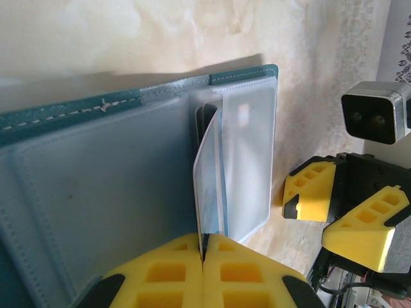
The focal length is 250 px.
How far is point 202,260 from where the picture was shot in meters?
0.073

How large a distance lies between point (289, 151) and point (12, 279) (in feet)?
0.678

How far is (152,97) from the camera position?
0.290ft

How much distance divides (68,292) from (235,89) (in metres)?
0.094

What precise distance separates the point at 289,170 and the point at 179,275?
0.610 ft

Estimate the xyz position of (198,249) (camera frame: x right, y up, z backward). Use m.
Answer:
(-0.001, -0.029, -0.078)

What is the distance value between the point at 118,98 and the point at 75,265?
0.051 m

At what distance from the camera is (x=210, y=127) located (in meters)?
0.097

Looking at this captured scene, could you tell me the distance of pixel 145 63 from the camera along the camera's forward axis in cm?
8.8

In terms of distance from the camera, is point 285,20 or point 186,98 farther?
point 285,20

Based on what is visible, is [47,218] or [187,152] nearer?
[47,218]

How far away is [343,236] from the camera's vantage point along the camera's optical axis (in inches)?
6.40

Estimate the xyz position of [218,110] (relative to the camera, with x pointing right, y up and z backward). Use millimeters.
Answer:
(7, 19, -103)

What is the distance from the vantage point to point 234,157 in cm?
12.1

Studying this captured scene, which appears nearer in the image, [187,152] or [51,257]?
[51,257]

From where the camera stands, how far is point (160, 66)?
0.307 feet

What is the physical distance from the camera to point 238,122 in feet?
0.383
